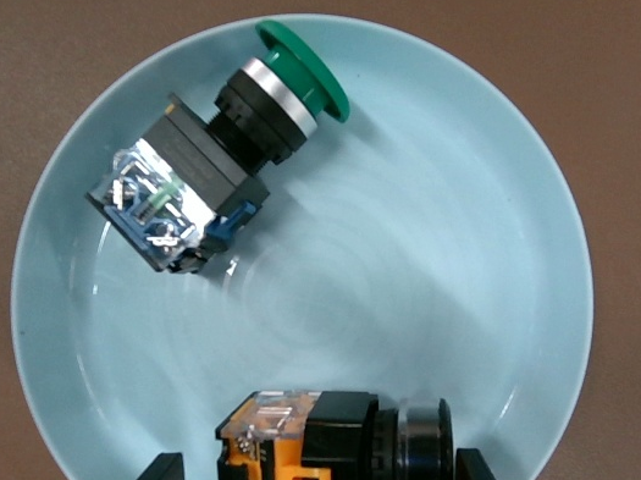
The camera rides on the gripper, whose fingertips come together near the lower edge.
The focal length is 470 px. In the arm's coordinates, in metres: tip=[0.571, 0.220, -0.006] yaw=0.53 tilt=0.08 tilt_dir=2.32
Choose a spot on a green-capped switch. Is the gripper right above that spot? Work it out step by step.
Green-capped switch: at (208, 149)
Going straight down, the gripper lands at: (322, 461)
Gap right in the image: about -0.030 m
Gap up in the image: about 0.102 m
Image right, in the arm's axes = (cos(yaw), sin(yaw)) = (cos(0.53), sin(0.53)) = (0.863, 0.506)
Image up, in the arm's axes = (-sin(yaw), cos(yaw)) = (-0.506, 0.863)
Move = gap right * image right + gap up * image up = -0.030 * (0.863, 0.506) + 0.102 * (-0.506, 0.863) = (-0.078, 0.073) m
Target = tip + move = (0.571, 0.220) + (-0.078, 0.073) = (0.493, 0.293) m
Distance to move = sqrt((-0.078)^2 + 0.073^2) = 0.107 m
Lined up (within 0.02 m)? 0.107 >= 0.02, so no
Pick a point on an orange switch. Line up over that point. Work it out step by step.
Orange switch: at (335, 458)
Going straight down, the gripper lands at: (322, 461)
Gap right in the image: about 0.006 m
Gap up in the image: about 0.013 m
Image right, in the arm's axes = (cos(yaw), sin(yaw)) = (cos(0.53), sin(0.53)) = (0.863, 0.506)
Image up, in the arm's axes = (-sin(yaw), cos(yaw)) = (-0.506, 0.863)
Move = gap right * image right + gap up * image up = 0.006 * (0.863, 0.506) + 0.013 * (-0.506, 0.863) = (-0.001, 0.014) m
Target = tip + move = (0.571, 0.220) + (-0.001, 0.014) = (0.570, 0.234) m
Distance to move = sqrt((-0.001)^2 + 0.014^2) = 0.014 m
Lined up before moving (within 0.02 m)? 0.014 < 0.02, so yes
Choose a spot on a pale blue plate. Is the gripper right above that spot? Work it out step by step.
Pale blue plate: at (543, 227)
Going straight down, the gripper lands at: (322, 461)
Gap right in the image: about 0.077 m
Gap up in the image: about 0.079 m
Image right, in the arm's axes = (cos(yaw), sin(yaw)) = (cos(0.53), sin(0.53)) = (0.863, 0.506)
Image up, in the arm's axes = (-sin(yaw), cos(yaw)) = (-0.506, 0.863)
Move = gap right * image right + gap up * image up = 0.077 * (0.863, 0.506) + 0.079 * (-0.506, 0.863) = (0.026, 0.107) m
Target = tip + move = (0.571, 0.220) + (0.026, 0.107) = (0.597, 0.327) m
Distance to move = sqrt(0.026^2 + 0.107^2) = 0.110 m
Lined up (within 0.02 m)? 0.110 >= 0.02, so no
